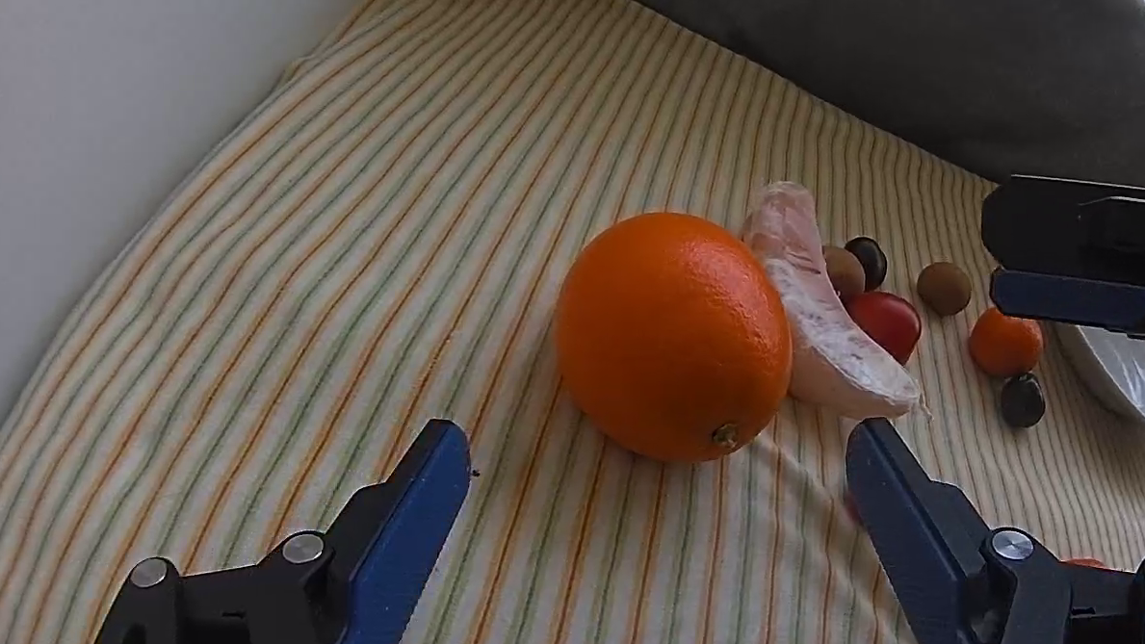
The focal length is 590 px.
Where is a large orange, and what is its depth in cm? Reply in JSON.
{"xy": [669, 317], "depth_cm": 13.7}
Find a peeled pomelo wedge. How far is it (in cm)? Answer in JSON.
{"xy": [841, 369], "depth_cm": 18.7}
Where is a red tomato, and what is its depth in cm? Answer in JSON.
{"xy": [883, 317], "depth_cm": 21.7}
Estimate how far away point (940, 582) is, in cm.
6.7
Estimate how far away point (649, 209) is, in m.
0.24
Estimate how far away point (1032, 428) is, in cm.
23.4
